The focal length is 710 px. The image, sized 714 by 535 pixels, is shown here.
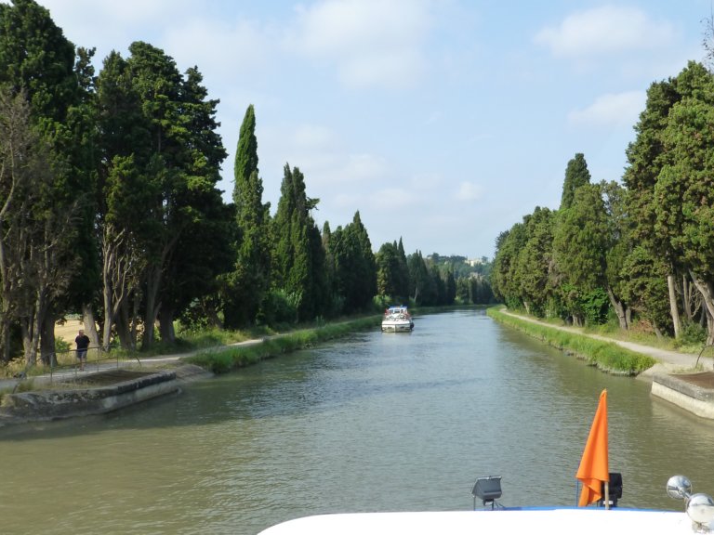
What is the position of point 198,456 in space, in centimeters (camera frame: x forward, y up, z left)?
(1545, -403, 336)

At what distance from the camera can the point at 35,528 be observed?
424 inches

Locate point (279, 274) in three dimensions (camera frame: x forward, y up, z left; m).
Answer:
(58.64, -0.57, 6.28)

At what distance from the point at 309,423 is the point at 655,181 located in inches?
808

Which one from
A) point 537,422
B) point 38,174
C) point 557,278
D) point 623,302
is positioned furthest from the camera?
point 557,278

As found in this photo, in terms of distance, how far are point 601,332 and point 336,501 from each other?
3712cm

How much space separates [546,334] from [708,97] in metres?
26.6

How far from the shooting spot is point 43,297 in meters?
25.2

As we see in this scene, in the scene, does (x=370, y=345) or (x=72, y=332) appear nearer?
(x=370, y=345)

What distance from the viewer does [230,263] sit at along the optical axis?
37.8m

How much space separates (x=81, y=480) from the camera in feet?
44.0

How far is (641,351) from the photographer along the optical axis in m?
32.1

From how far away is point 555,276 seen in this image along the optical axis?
5556 centimetres

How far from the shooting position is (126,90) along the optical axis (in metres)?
34.5

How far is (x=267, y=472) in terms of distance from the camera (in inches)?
550

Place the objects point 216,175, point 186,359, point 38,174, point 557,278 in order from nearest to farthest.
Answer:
point 38,174, point 186,359, point 216,175, point 557,278

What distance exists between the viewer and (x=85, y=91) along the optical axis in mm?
29348

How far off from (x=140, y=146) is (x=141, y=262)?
548 centimetres

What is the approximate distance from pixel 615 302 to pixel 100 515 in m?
39.5

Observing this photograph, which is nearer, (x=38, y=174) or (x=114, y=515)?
(x=114, y=515)

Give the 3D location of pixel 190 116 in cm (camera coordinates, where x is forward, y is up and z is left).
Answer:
(3768, 784, 863)

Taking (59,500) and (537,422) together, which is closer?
(59,500)

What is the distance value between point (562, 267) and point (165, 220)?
86.5ft
